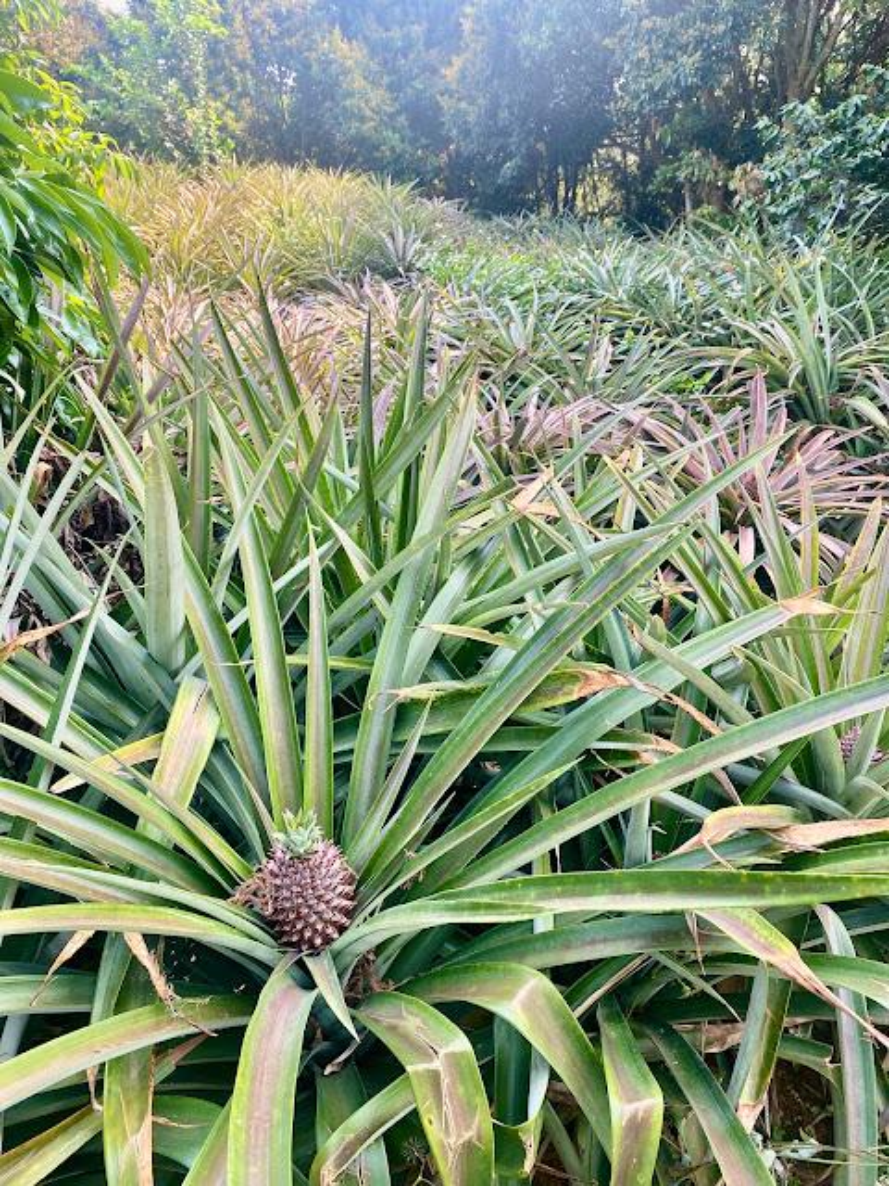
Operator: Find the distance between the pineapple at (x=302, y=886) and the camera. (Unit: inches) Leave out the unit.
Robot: 26.7
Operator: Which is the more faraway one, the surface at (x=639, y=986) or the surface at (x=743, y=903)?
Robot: surface at (x=639, y=986)
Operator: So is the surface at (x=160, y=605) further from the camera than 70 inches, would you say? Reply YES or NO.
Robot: NO.
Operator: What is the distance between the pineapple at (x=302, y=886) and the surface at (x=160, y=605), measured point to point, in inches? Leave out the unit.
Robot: 14.8
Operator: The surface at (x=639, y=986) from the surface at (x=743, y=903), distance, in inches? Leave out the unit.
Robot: 8.0
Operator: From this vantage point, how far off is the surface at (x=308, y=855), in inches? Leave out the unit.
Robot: 26.9
